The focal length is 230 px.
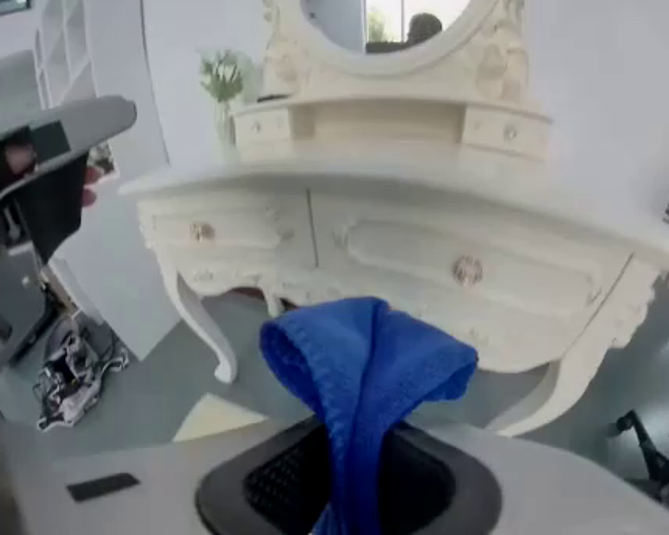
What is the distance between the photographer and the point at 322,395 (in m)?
0.083

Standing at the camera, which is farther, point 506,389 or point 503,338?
point 506,389

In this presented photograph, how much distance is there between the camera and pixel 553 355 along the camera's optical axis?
0.236 metres

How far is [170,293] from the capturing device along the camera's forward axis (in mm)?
590

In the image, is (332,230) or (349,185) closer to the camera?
(349,185)

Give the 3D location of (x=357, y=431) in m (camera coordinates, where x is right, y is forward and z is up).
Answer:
(0.008, 0.076, -0.062)

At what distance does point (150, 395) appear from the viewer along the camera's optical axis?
2.603 ft

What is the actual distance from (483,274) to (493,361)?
15.4 centimetres

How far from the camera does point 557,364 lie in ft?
0.872

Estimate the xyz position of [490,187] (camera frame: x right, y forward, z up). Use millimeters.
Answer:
(136, 178, 74)

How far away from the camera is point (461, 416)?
2.173ft

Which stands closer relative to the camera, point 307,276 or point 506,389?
point 307,276

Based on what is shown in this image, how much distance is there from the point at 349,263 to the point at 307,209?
0.303 feet

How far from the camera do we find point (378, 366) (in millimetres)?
91

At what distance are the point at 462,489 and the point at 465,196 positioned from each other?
21.6 centimetres

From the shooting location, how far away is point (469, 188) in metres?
0.187

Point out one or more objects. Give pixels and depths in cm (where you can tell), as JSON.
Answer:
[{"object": "seat", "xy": [213, 419], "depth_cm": 33.7}, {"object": "cloth", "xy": [366, 352]}]

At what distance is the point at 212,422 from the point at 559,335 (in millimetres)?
544
